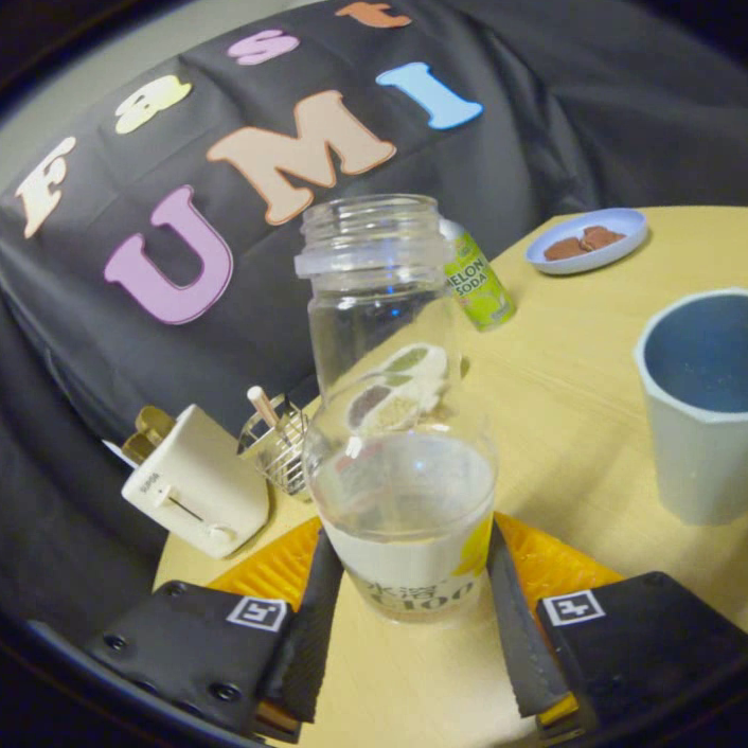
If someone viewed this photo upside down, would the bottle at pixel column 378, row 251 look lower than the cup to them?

yes

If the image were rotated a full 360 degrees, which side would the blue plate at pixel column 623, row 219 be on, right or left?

right

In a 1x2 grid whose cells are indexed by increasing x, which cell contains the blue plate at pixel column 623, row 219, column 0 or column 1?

column 1

